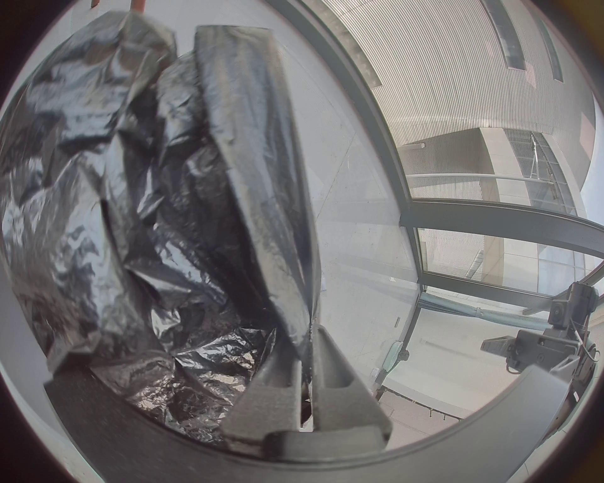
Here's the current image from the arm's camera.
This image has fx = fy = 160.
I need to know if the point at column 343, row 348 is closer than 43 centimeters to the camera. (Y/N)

N

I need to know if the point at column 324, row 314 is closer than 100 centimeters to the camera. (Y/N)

Y

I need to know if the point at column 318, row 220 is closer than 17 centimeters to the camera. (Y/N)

N

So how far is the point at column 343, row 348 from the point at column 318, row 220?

The distance is about 25.4 inches.

